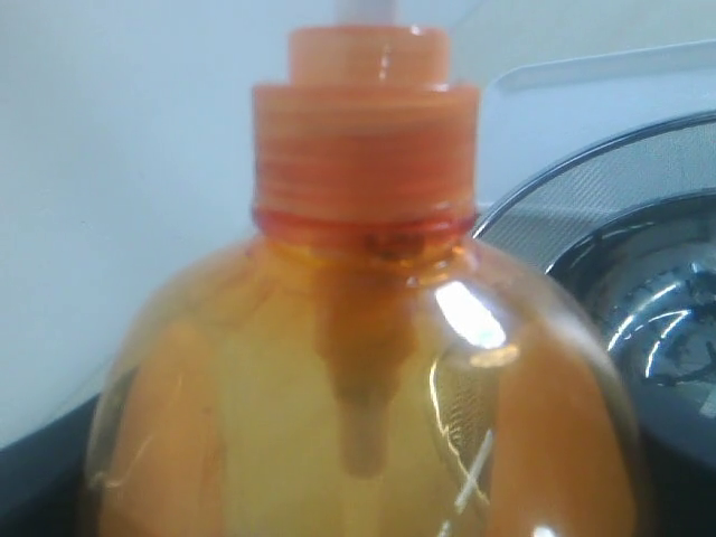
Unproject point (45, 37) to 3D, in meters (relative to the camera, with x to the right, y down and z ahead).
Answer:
(-0.236, -0.157, 0.423)

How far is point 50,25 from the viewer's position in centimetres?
42.3

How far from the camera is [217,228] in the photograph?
0.564 meters

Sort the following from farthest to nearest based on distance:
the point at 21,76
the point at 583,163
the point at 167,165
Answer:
the point at 167,165 > the point at 21,76 > the point at 583,163

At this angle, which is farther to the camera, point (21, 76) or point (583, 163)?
point (21, 76)

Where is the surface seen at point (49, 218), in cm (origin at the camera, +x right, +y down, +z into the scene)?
(-25.4, -2.1, 46.1)

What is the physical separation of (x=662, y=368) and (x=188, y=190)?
1.434 ft

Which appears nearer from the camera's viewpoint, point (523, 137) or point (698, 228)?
point (698, 228)

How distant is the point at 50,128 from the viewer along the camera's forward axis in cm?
44.4

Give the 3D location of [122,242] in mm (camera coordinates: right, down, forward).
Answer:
(-213, -1, 505)

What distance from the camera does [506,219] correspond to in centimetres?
28.1

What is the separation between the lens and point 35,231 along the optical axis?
1.496 feet

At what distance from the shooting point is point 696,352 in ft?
0.684

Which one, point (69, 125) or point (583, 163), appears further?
point (69, 125)

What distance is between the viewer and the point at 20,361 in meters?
0.474

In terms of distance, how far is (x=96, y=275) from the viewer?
498mm

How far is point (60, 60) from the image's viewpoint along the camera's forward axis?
43.6 centimetres

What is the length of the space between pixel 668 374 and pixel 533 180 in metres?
0.109

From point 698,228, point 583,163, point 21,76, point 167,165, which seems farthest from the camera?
point 167,165

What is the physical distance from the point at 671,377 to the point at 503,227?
10.1cm

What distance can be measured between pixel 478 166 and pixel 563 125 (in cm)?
7.0

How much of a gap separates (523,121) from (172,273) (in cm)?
35.5

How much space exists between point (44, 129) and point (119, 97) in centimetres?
6.5
